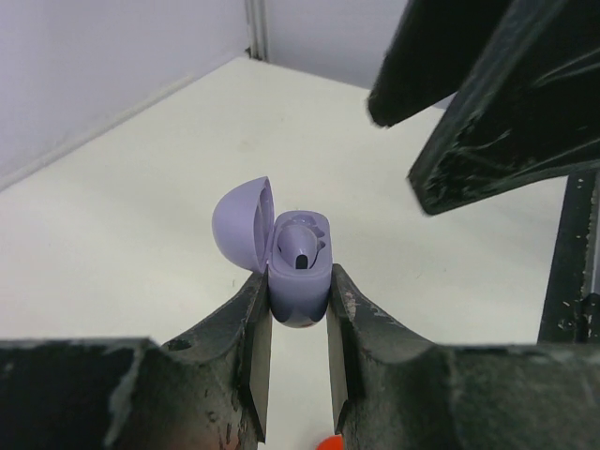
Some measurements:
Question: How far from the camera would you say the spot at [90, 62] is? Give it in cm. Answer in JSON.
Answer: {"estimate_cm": 57.2}

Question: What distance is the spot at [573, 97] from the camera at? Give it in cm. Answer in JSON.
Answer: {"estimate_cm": 7.6}

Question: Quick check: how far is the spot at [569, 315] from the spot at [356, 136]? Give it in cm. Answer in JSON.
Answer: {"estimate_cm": 38.8}

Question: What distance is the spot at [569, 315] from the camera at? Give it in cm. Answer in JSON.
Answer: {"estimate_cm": 38.8}

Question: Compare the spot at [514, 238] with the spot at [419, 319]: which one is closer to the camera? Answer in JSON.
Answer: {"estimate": "spot at [419, 319]"}

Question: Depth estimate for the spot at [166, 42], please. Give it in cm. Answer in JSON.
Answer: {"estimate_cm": 67.5}

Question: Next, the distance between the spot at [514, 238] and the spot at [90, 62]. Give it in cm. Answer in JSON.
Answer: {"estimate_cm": 67.2}

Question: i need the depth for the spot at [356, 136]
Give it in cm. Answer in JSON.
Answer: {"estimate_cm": 61.4}

